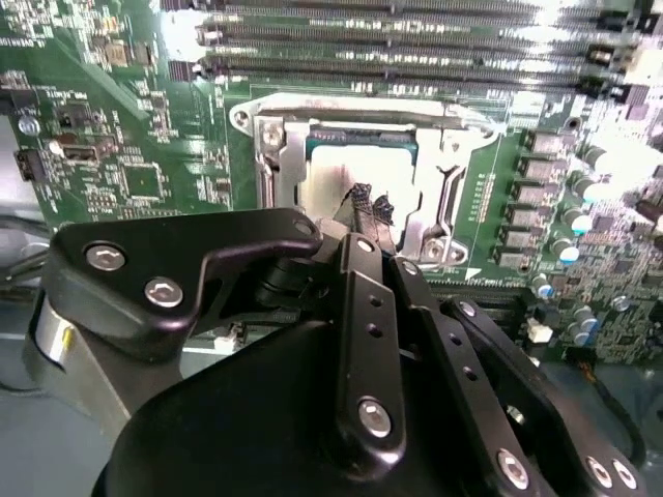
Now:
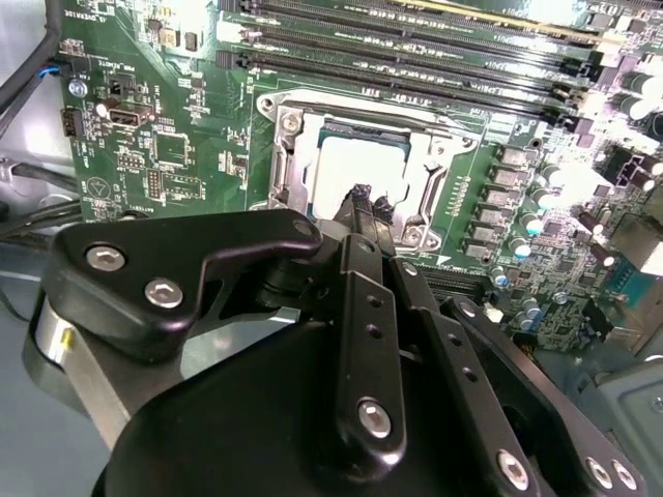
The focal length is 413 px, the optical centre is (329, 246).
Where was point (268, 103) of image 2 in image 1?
[243, 115]
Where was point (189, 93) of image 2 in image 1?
[151, 116]
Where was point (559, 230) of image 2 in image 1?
[612, 224]
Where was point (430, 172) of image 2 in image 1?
[445, 174]
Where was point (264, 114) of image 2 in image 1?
[240, 129]
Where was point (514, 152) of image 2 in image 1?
[547, 138]
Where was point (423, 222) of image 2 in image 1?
[443, 233]
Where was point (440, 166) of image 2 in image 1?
[457, 165]
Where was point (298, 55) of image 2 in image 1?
[270, 54]
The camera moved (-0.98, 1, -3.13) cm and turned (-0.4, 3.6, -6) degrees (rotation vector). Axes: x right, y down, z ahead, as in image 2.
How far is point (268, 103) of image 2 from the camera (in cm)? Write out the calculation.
Same point in image 1: (243, 115)
Lens distortion: small
With the camera's turn undone = (243, 115) rotated by (0.4, -3.6, 6) degrees = (230, 100)
Shift in x = 230 - 268 = -38 px
Pixels from centre = 230 - 329 = -99 px
Depth = (focal length * move right - pixels from centre * move ahead) / shift = (413 * (-0.98) - (-99) * (-3.13)) / (-38) = (-404.74 - 309.87) / (-38) = -714.61 / (-38) = 18.8 cm
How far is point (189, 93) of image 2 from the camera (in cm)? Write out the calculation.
Same point in image 1: (151, 116)
Lens distortion: small
With the camera's turn undone = (151, 116) rotated by (0.4, -3.6, 6) degrees = (134, 89)
Shift in x = 134 - 189 = -55 px
Pixels from centre = 134 - 329 = -195 px
Depth = (focal length * move right - pixels from centre * move ahead) / shift = (413 * (-0.98) - (-195) * (-3.13)) / (-55) = (-404.74 - 610.35) / (-55) = -1015.09 / (-55) = 18.5 cm
